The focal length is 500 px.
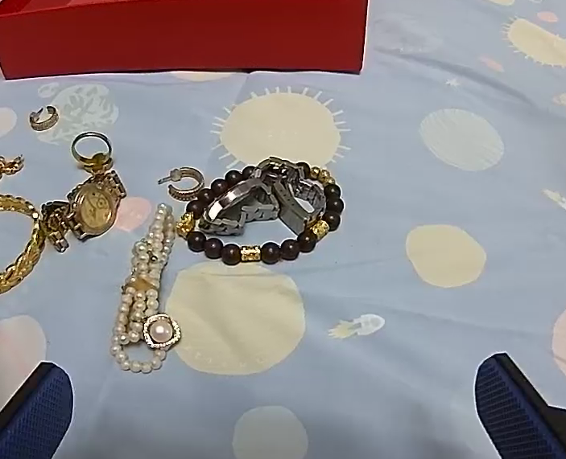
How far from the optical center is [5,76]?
0.287 meters

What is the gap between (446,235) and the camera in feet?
0.679

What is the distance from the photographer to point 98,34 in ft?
0.864

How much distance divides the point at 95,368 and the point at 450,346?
130 millimetres

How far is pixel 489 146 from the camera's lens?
0.800 feet

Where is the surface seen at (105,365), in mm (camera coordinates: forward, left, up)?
(169, 64, -50)

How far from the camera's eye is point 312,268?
0.196 metres

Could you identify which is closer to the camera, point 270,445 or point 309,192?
point 270,445

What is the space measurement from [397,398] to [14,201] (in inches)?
7.64

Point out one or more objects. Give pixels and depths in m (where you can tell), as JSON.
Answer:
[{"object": "silver watch", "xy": [260, 202], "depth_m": 0.215}, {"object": "dark bead bracelet", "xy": [269, 248]}, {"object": "pearl bracelet", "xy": [145, 305]}, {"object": "gold watch", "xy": [92, 208], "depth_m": 0.205}, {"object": "empty red box", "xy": [187, 41], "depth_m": 0.267}]

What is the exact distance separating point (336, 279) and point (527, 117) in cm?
16.3

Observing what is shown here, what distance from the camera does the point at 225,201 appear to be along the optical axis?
20.1cm

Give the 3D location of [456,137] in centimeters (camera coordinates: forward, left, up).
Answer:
(24.8, -9.2, 4.8)

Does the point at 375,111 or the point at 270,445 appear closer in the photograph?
the point at 270,445

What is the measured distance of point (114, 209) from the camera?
0.214 meters

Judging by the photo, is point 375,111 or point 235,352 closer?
point 235,352

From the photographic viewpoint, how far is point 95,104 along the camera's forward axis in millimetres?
267

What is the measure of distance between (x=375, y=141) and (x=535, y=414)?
7.13 inches
